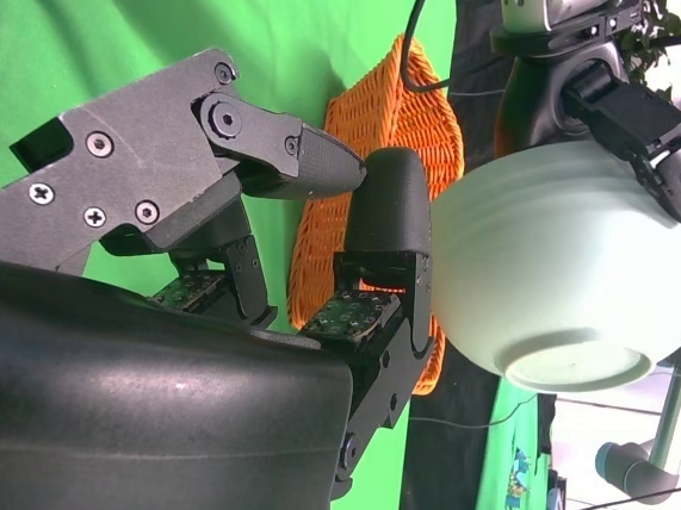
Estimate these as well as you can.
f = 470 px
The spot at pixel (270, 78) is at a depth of 35 cm.
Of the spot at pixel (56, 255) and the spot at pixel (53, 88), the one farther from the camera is the spot at pixel (53, 88).
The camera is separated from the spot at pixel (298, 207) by 38 cm.
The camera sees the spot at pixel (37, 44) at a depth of 21 cm.
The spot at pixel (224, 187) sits 11 cm from the camera.
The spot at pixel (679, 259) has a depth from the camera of 25 cm.
